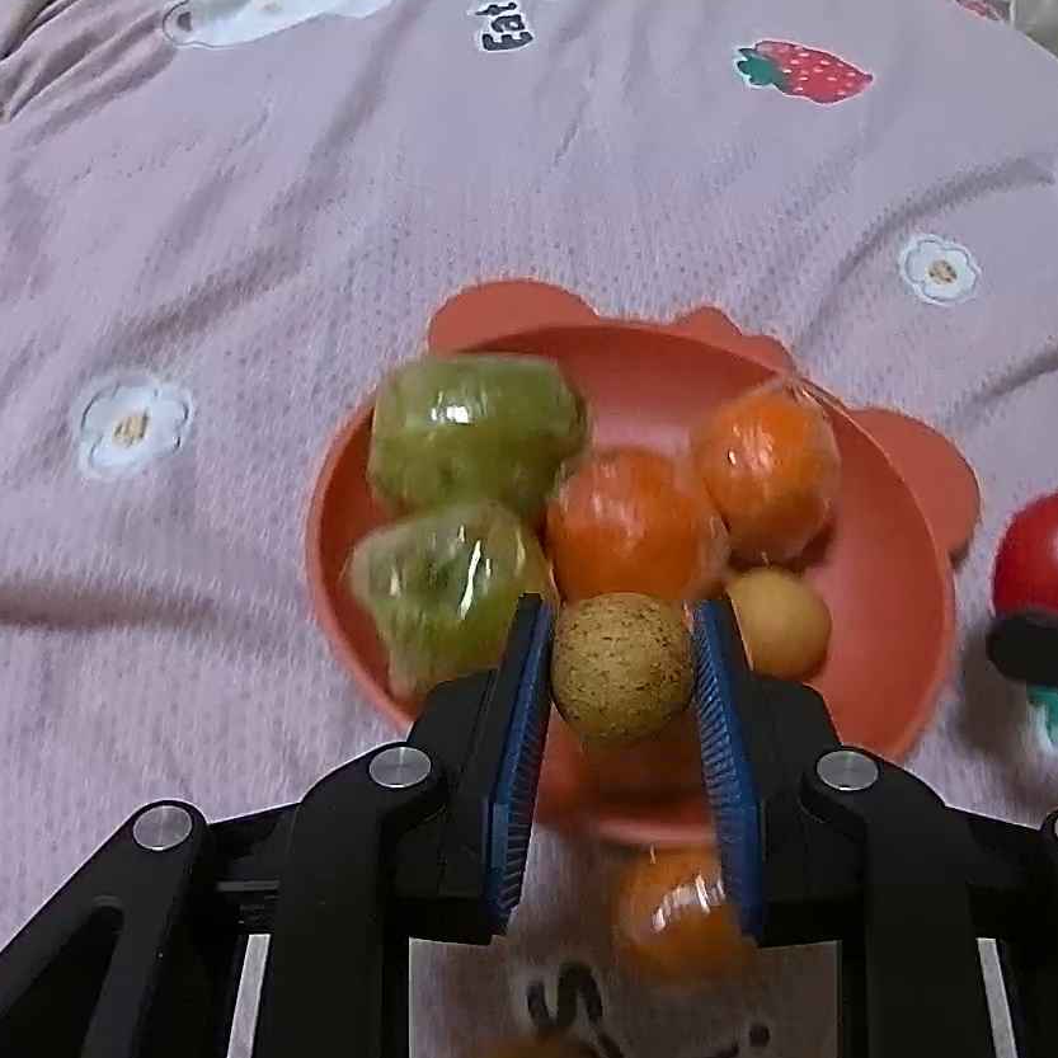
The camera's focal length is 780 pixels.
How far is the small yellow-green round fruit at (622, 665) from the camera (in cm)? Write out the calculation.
Real span ≈ 2.3 cm
Edges: (622, 593), (622, 743)
Span in pixels = 743 - 593 = 150 px
Depth = focal length · real span / span in pixels = 780 · 2.3 / 150 = 12.0 cm
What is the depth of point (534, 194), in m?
0.256
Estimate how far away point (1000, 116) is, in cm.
35.2
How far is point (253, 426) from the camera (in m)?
0.191
